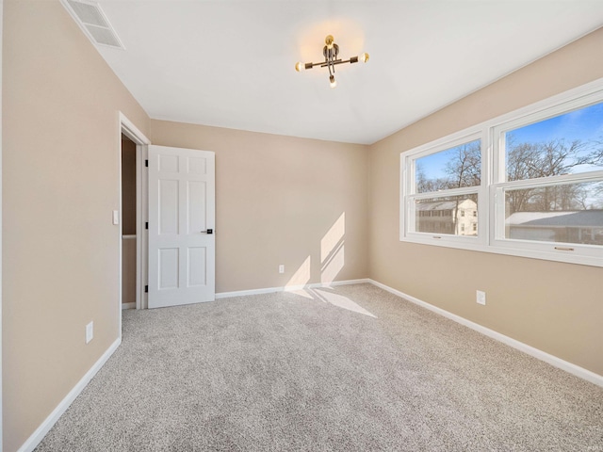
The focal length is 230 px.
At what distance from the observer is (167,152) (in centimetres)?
307

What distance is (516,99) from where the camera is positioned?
214 cm

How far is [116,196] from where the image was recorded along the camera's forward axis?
2.16 m

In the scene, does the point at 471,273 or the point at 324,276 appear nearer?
the point at 471,273

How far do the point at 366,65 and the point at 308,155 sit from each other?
1.94 metres

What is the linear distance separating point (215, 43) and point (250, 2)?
498mm

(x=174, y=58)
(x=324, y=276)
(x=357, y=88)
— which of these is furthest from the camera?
(x=324, y=276)

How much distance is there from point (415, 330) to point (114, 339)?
2971 millimetres

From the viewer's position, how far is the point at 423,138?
3143 millimetres

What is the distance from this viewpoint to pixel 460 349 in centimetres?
211

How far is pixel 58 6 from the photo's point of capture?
1.43 meters

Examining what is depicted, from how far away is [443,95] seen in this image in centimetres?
256

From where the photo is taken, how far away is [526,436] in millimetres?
1265

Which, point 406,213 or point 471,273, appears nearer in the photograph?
point 471,273

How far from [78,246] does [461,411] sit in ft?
9.05

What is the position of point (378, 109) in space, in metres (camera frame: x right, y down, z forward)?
(0.97, -1.47, 2.90)

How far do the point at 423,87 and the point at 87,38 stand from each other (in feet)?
9.76

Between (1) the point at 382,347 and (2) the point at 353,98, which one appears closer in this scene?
(1) the point at 382,347

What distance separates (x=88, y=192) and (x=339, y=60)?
2.17 m

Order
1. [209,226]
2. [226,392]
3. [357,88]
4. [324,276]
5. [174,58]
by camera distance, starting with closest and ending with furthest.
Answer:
[226,392] < [174,58] < [357,88] < [209,226] < [324,276]

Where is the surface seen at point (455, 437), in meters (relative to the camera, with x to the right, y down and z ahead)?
(0.84, 1.16, 1.25)

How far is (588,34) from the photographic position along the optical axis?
5.59ft

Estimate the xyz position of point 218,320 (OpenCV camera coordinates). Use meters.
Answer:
(-0.99, 1.12, 2.72)
